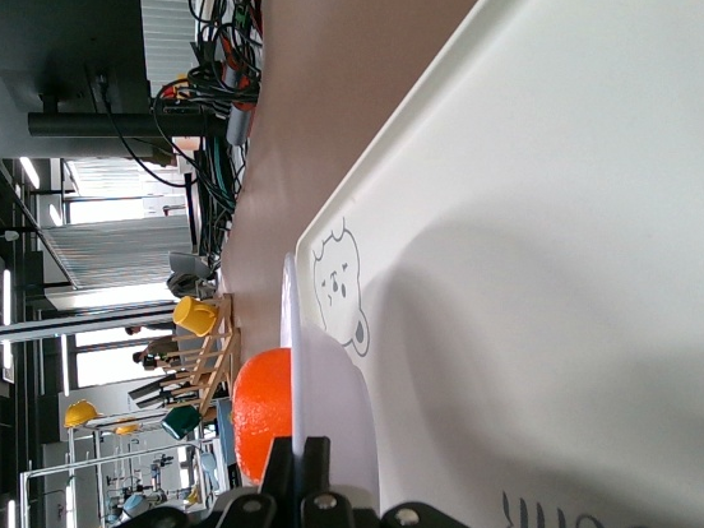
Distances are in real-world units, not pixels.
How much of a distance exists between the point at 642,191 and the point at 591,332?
1.81 inches

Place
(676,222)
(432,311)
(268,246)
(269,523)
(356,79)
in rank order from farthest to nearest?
(268,246), (356,79), (432,311), (676,222), (269,523)

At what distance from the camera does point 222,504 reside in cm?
12.3

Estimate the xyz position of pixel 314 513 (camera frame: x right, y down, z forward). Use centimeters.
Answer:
(-0.9, 5.8, 11.1)

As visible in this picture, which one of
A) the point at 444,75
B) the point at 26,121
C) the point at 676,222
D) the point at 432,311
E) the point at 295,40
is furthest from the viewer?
the point at 26,121

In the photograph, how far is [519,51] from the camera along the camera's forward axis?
0.583 ft

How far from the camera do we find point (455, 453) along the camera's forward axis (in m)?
0.238

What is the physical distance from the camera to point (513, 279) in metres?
0.191

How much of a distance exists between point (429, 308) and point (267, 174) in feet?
1.341

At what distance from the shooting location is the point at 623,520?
151mm

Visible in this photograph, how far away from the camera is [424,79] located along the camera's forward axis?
21.8 cm

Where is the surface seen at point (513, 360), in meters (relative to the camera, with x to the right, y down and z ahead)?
(0.063, 0.038, 0.195)

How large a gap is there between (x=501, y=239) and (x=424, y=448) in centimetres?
13.5

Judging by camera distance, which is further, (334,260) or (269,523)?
(334,260)

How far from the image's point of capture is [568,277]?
0.165 meters

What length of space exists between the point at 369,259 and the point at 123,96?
0.730 m

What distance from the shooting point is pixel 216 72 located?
28.21 inches

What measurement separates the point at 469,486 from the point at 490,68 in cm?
18.4

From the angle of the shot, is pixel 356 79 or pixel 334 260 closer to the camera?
pixel 356 79

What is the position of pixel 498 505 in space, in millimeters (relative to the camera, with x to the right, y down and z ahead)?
(63, 105, 211)

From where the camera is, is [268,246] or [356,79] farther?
[268,246]

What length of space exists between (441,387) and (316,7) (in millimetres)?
307

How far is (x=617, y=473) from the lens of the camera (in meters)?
0.151
